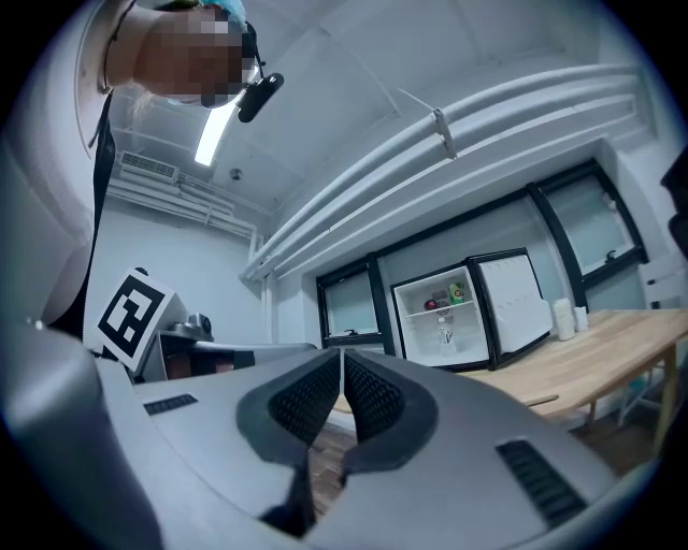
**Less than 1 m from the camera: is that where the point at <407, 289> is? True or false?**
True.

**which is nearer, the point at <331, 234> or the point at <246, 222>**
The point at <331, 234>.

**Tell me if the point at <346, 324> is nearer to the camera than 1 m. True or false?**
False.

**How far from the camera would you say the point at <251, 269> is, in meters? Roughly is fine.**
2.1 m.

**Distance of the point at <291, 240> from the lens, in meters? Roughly is fine.**
1.7 m.

**Let me know the depth of the point at <318, 130>. [meters] Roughly is fine.**
1.6 m.

